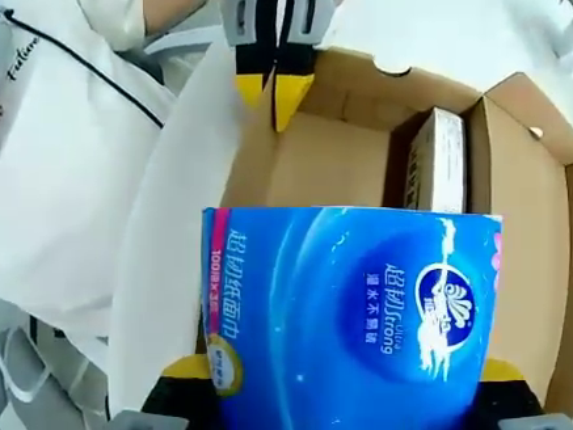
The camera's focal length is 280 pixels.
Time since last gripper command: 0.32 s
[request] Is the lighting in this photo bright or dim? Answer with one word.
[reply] Bright
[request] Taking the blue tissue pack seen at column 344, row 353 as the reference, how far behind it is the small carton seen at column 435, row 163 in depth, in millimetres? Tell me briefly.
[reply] The gap is 109 millimeters.
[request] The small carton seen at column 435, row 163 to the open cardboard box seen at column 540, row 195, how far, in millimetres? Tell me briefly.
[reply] I'd say 106 millimeters.
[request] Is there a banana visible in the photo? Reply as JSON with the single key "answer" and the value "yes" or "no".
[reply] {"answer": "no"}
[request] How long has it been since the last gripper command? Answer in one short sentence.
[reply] It has been 0.32 s since the last gripper command.
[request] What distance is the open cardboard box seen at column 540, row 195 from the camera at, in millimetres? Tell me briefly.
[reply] That's 155 millimeters.
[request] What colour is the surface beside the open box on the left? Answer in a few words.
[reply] A white surface
